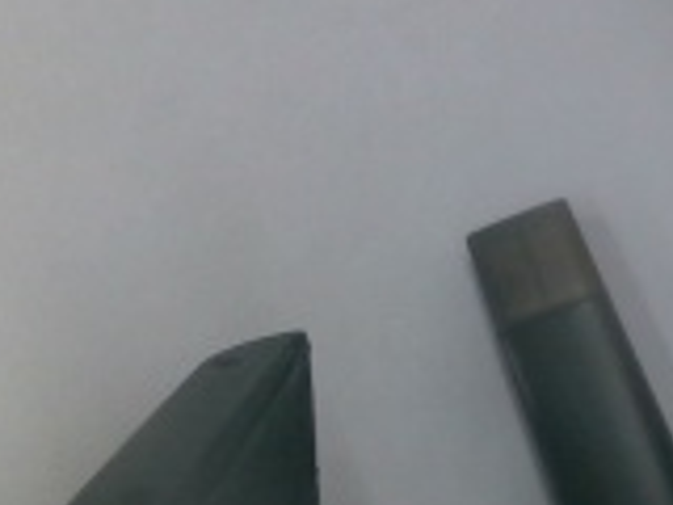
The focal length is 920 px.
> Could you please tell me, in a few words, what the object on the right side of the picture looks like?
A dark bar with a brownish-grey end
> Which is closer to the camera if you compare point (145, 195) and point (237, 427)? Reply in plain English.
point (237, 427)
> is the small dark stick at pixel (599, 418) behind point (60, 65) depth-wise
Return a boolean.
false
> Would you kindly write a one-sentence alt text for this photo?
A blurry close-up of two dark objects, one tapered and one bar-shaped, against a plain pale grey surface.
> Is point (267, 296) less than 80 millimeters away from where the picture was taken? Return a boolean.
false
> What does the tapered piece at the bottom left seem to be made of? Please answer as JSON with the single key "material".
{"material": "plastic"}
